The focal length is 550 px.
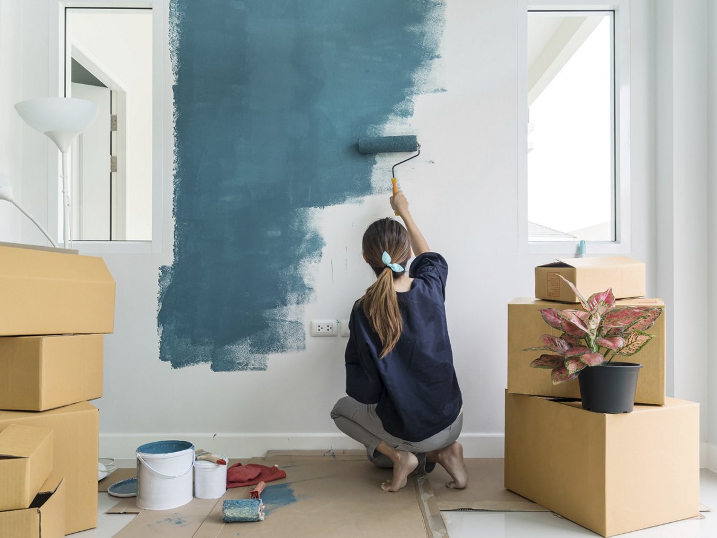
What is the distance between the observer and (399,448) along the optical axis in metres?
2.17

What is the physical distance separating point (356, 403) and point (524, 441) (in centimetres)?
66

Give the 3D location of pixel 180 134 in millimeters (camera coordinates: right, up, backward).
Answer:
(-845, 635, -2623)

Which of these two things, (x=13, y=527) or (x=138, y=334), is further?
(x=138, y=334)

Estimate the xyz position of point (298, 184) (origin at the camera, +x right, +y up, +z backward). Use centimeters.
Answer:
(-28, 40, -261)

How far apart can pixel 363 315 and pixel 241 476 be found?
83 centimetres

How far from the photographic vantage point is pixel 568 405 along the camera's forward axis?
188cm

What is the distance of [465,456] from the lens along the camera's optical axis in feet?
8.47

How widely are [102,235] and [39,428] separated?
5.16 feet

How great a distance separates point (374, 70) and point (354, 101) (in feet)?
0.58

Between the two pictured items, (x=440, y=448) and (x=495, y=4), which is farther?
(x=495, y=4)

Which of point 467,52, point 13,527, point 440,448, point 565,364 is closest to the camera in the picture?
point 13,527

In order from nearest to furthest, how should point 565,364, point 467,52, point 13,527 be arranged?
point 13,527
point 565,364
point 467,52

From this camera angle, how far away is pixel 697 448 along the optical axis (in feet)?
6.01

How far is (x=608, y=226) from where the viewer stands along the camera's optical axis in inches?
107

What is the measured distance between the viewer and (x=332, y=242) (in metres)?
2.61

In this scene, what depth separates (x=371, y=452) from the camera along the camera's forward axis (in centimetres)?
222

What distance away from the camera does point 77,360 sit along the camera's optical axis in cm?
188

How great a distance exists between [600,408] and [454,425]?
0.60m

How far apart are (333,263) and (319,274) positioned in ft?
0.27

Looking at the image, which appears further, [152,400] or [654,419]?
[152,400]

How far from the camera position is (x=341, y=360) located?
261 cm

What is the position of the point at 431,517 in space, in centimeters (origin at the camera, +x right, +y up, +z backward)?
(25, -85, -190)
